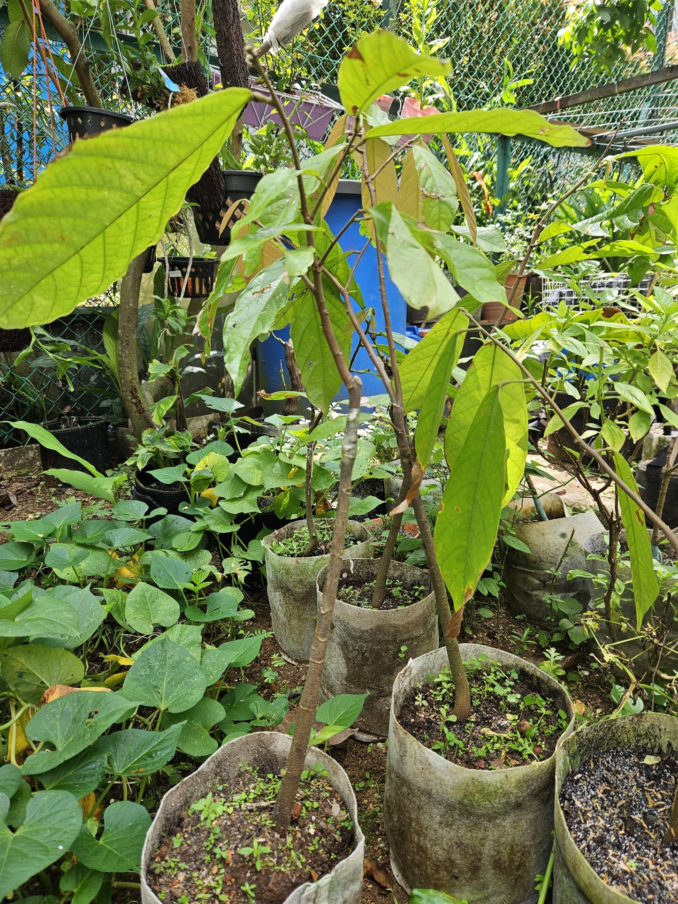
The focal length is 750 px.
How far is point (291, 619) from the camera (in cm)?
186.5
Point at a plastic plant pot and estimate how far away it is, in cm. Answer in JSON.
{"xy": [301, 586], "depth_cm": 182.5}
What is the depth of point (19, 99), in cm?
284.5
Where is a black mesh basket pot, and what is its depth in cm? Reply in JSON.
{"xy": [215, 218], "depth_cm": 249.3}
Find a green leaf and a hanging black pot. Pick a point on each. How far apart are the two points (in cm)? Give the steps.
Green leaf: at (473, 501), depth ≈ 114.7 cm
Hanging black pot: at (91, 120), depth ≈ 221.4 cm
Difference across the image ≈ 141.4 cm
Depth difference = 221.4 − 114.7 = 106.7 cm
Distance = √(difference across the image² + depth difference²) = √(141.4² + 106.7²) = 177.1 cm
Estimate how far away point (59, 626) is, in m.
1.322
